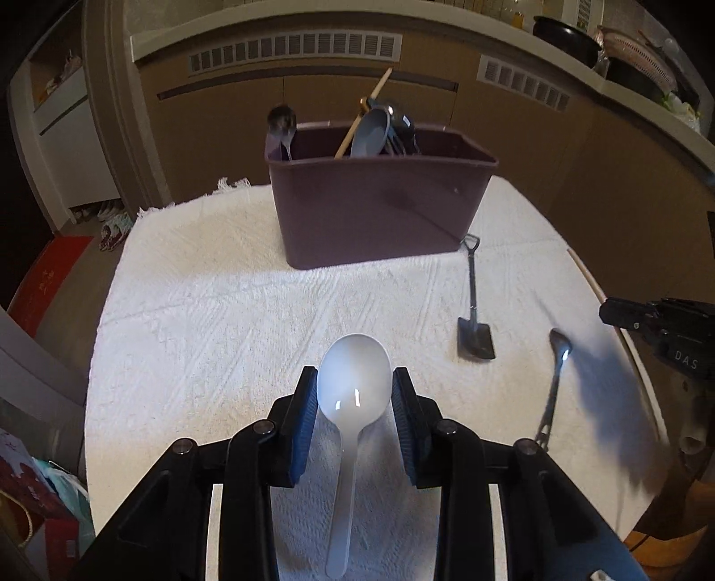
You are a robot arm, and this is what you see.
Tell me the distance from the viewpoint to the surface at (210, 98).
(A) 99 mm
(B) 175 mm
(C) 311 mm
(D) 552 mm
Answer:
(D) 552 mm
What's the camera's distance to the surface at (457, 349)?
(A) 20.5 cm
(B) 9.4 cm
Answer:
(A) 20.5 cm
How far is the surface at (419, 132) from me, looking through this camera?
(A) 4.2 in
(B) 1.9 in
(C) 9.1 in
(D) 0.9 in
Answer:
(C) 9.1 in
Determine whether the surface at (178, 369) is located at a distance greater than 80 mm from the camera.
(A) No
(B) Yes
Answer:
(B) Yes
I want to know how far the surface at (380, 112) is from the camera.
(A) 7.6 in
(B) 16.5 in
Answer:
(A) 7.6 in
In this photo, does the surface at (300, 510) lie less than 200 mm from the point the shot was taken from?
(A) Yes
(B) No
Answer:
(A) Yes
